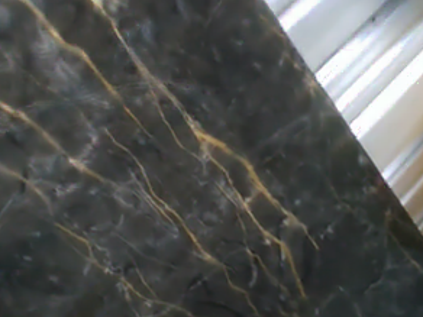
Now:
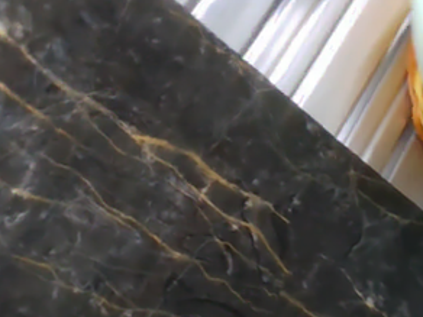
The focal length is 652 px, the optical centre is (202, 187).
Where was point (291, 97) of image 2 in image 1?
[350, 127]
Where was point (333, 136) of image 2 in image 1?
[380, 173]
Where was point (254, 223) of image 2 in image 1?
[286, 242]
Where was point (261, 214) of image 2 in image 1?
[294, 235]
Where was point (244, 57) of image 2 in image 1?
[316, 77]
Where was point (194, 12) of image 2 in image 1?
[282, 22]
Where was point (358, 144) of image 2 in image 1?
[400, 186]
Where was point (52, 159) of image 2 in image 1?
[114, 138]
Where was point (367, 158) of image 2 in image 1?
[405, 202]
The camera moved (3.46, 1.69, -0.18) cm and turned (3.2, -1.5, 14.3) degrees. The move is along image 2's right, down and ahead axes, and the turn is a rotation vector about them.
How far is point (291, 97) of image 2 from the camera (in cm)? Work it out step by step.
In image 1: (350, 127)
Lens distortion: small
With the camera's turn undone = (350, 127) rotated by (-3.2, 1.5, -14.3) degrees = (352, 126)
Parallax in x = 352 − 291 = 61 px
Pixels from centre = 352 − 202 = 150 px
Depth = (focal length × move right − pixels from centre × move ahead) / parallax = (652 × 3.46 − 150 × (-0.18)) / 61 = (2255.92 − (-27)) / 61 = 2282.92 / 61 = 37.4 cm
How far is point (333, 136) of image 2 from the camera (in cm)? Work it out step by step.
In image 1: (380, 173)
Lens distortion: small
With the camera's turn undone = (380, 173) rotated by (-3.2, 1.5, -14.3) degrees = (393, 163)
Parallax in x = 393 − 333 = 60 px
Pixels from centre = 393 − 202 = 191 px
Depth = (focal length × move right − pixels from centre × move ahead) / parallax = (652 × 3.46 − 191 × (-0.18)) / 60 = (2255.92 − (-34.38)) / 60 = 2290.3 / 60 = 38.2 cm
